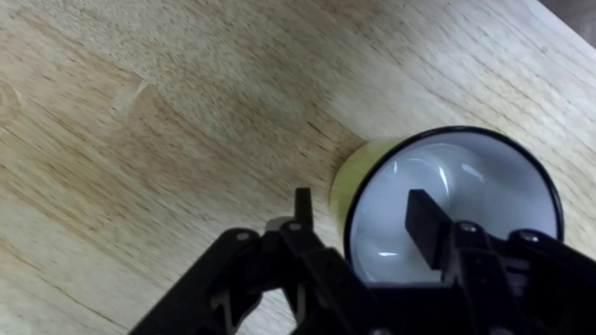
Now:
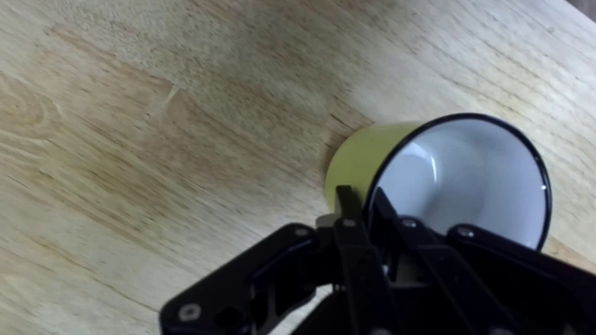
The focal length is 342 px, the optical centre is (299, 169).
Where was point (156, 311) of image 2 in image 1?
[107, 318]
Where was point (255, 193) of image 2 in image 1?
[222, 199]
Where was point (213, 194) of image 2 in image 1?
[176, 198]
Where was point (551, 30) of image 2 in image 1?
[544, 50]
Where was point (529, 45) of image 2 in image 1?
[520, 64]
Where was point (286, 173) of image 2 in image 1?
[256, 180]
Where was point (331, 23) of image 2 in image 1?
[314, 26]
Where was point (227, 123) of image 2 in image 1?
[197, 123]
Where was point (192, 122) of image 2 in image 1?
[159, 119]
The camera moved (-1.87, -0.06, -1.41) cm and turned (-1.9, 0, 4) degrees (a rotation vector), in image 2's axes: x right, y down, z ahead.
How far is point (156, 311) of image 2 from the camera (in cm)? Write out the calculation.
Match in image 1: (107, 318)
Lens distortion: small
Without the rotation = (107, 318) rotated by (1.9, 0, -4) degrees = (120, 317)
Shift in x = 120 − 156 = -36 px
Pixels from centre = 120 − 299 = -179 px
Depth = (focal length × move right − pixels from centre × move ahead) ÷ shift = (342 × (-1.87) − (-179) × (-1.41)) ÷ (-36) = (-639.54 − 252.39) ÷ (-36) = -891.93 ÷ (-36) = 24.8 cm
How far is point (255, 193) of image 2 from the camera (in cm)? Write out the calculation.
Match in image 1: (222, 199)
Lens distortion: small
Without the rotation = (222, 199) rotated by (1.9, 0, -4) degrees = (224, 193)
Shift in x = 224 − 255 = -31 px
Pixels from centre = 224 − 299 = -75 px
Depth = (focal length × move right − pixels from centre × move ahead) ÷ shift = (342 × (-1.87) − (-75) × (-1.41)) ÷ (-31) = (-639.54 − 105.75) ÷ (-31) = -745.29 ÷ (-31) = 24.0 cm
